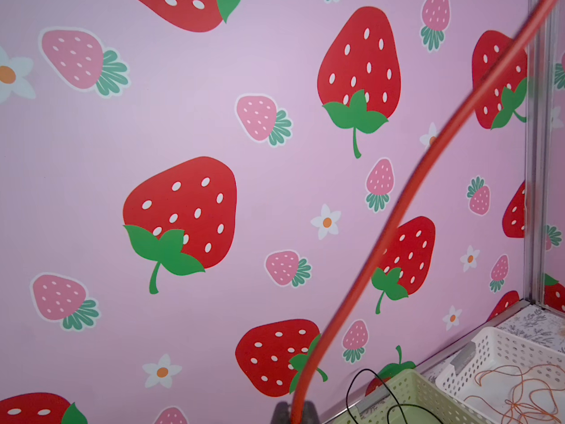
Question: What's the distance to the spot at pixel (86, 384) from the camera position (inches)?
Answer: 18.8 inches

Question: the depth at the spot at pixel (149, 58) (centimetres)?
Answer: 44.8 centimetres

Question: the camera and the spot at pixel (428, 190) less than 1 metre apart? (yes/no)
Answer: yes

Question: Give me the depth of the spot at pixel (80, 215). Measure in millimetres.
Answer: 446 millimetres

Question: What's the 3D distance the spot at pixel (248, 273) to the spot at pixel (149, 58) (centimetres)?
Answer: 33.9 centimetres

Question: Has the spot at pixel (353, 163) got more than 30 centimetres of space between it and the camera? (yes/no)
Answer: yes

